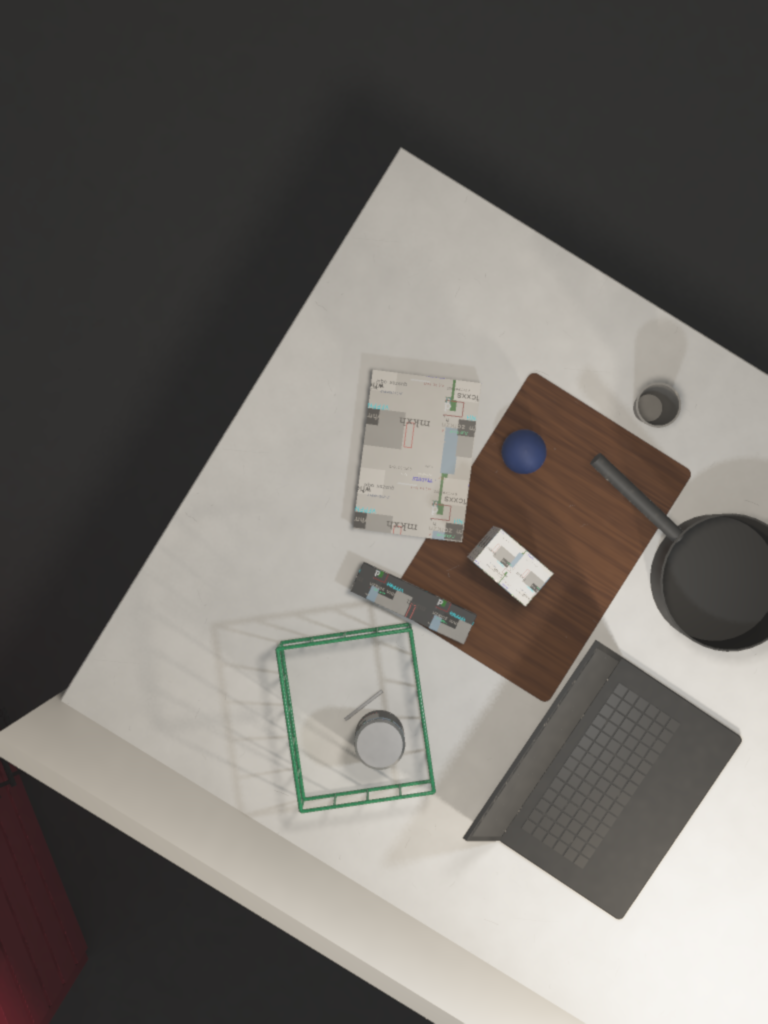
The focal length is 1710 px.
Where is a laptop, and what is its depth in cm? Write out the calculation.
Pixel: (607, 781)
Edge pixels: (546, 872), (669, 689)
Apparent span = sqrt((669 - 546)^2 + (872 - 689)^2) = 220 px
Real span ≈ 33.1 cm
Distance from the camera = focal length * real span / apparent span = 1710 * 33.1 / 220 = 257.3 cm
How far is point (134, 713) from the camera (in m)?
2.578
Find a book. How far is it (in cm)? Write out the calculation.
Pixel: (417, 455)
Edge pixels: (407, 534), (427, 376)
Apparent span = sqrt((427 - 407)^2 + (534 - 376)^2) = 159 px
Real span ≈ 23.7 cm
Distance from the camera = focal length * real span / apparent span = 1710 * 23.7 / 159 = 254.9 cm
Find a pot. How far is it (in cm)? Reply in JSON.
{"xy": [706, 571], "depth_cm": 257.3}
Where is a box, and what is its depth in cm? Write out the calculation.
Pixel: (510, 565)
Edge pixels: (496, 581), (523, 549)
Apparent span = sqrt((523 - 496)^2 + (581 - 549)^2) = 42 px
Real span ≈ 5.9 cm
Distance from the camera = focal length * real span / apparent span = 1710 * 5.9 / 42 = 240.2 cm
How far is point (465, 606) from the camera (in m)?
2.576
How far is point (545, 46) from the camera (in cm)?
323.6
